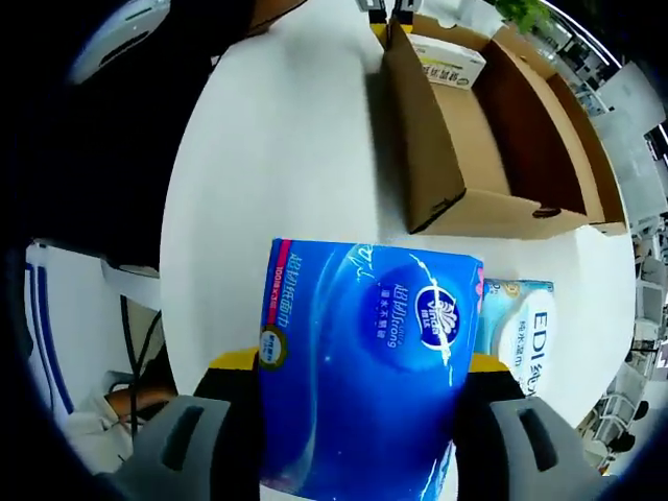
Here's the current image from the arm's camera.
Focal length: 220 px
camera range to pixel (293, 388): 0.068 metres.
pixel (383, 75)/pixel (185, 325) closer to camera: Pixel (185, 325).
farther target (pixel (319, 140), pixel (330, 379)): Pixel (319, 140).
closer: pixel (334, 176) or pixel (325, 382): Pixel (325, 382).
